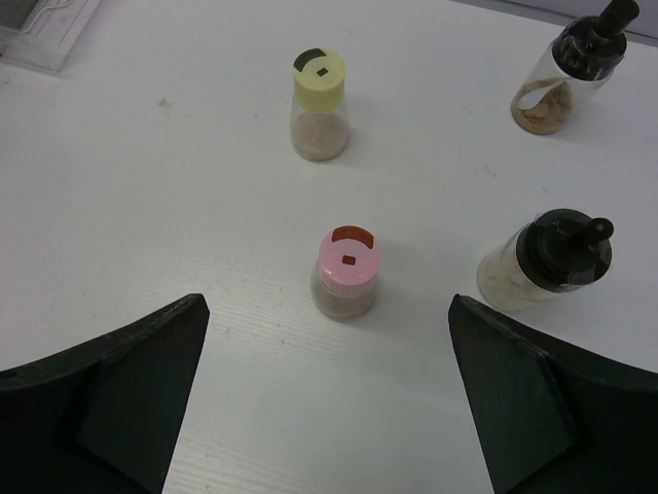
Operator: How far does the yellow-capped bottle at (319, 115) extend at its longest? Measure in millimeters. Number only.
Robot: 113
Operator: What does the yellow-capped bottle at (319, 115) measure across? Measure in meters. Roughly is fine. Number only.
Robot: 0.05
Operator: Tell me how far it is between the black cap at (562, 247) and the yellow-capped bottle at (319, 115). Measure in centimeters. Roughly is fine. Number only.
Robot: 23
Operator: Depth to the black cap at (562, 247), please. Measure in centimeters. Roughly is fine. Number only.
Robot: 29
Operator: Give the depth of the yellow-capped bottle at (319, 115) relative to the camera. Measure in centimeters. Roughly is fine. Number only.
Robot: 37
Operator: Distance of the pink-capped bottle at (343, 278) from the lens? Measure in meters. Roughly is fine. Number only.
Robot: 0.29
